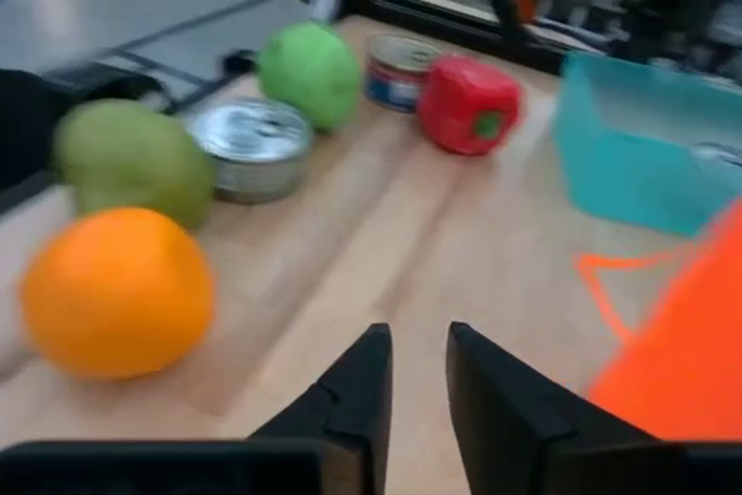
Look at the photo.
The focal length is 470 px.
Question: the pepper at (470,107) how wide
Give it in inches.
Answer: roughly 3.2 inches

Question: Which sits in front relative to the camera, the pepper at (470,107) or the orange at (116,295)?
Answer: the orange

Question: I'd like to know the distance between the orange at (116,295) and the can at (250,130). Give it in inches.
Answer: roughly 7.1 inches

